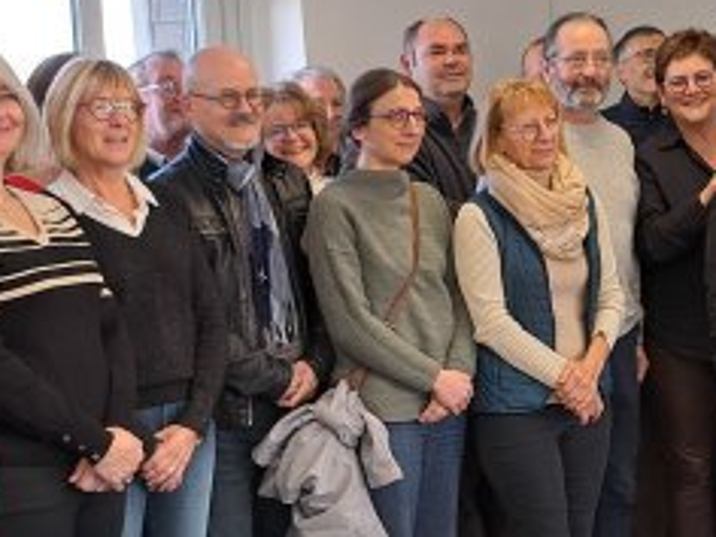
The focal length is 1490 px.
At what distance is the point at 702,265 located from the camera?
382cm

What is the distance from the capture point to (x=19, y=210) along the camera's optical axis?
2.65 metres

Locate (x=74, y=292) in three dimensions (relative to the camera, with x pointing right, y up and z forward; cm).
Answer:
(-49, -4, 262)

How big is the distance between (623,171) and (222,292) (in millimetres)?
1230

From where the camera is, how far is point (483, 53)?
22.2 ft

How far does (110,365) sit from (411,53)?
1.86 meters

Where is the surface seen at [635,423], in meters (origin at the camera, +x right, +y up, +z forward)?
(0.71, -0.39, 3.77)

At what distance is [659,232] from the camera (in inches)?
149

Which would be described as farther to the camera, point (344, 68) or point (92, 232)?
point (344, 68)

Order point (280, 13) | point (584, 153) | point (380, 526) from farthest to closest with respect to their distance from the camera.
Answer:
point (280, 13) > point (584, 153) > point (380, 526)

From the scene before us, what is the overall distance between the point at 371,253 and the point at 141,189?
57 cm

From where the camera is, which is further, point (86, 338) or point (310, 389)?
point (310, 389)

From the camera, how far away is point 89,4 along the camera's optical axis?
5.23 meters

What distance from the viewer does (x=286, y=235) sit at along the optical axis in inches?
133

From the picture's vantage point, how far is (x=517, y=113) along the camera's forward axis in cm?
338

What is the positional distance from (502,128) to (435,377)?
0.61 m

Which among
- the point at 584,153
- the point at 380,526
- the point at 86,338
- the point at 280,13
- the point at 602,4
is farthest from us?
the point at 602,4

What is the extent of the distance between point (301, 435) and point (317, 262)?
390 mm

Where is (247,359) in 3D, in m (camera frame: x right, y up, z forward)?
(-0.23, -0.19, 3.17)

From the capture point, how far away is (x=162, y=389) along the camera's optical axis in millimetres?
2891

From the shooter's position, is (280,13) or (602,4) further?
(602,4)

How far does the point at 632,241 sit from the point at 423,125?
0.78 metres

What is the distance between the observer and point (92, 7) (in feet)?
17.2
